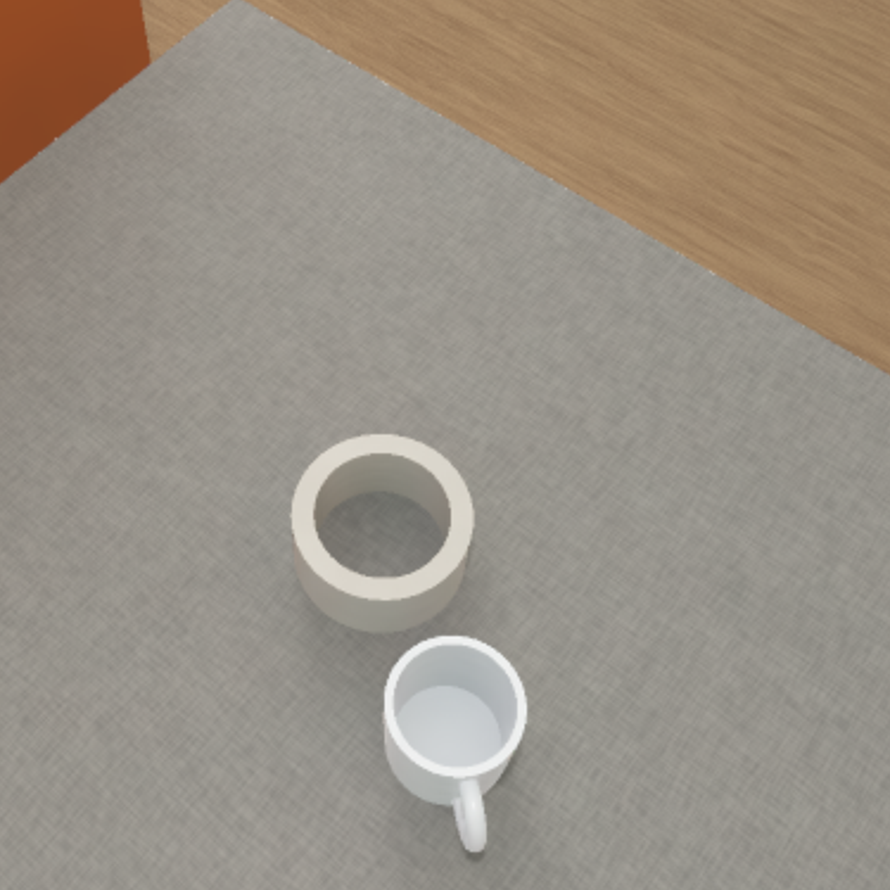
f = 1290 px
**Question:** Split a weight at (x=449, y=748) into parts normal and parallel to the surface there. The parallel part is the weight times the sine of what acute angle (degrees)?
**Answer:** 0

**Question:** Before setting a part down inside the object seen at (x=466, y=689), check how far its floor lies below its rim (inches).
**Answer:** 2

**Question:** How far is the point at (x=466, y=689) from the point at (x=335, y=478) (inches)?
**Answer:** 5

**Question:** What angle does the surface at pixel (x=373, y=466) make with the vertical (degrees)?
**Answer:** 1

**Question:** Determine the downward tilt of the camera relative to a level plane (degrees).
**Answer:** 61

